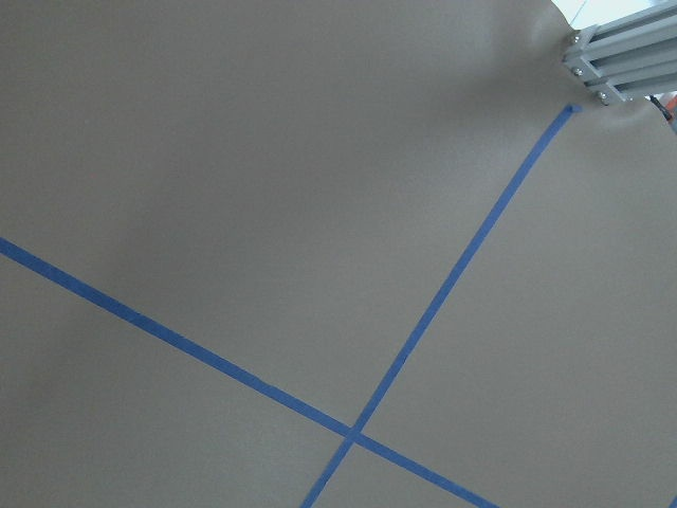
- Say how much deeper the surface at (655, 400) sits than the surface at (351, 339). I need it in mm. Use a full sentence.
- The depth offset of the surface at (655, 400) relative to the surface at (351, 339) is 100 mm.
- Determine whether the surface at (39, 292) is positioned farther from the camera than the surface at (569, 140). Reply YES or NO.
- NO.
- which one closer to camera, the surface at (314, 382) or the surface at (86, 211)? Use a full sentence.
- When the surface at (314, 382) and the surface at (86, 211) are compared by distance to the camera, the closer is the surface at (86, 211).
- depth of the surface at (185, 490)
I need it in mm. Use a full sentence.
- In this image, the depth of the surface at (185, 490) is roughly 402 mm.
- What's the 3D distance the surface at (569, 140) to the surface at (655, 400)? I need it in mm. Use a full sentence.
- distance from the surface at (569, 140) to the surface at (655, 400) is roughly 298 mm
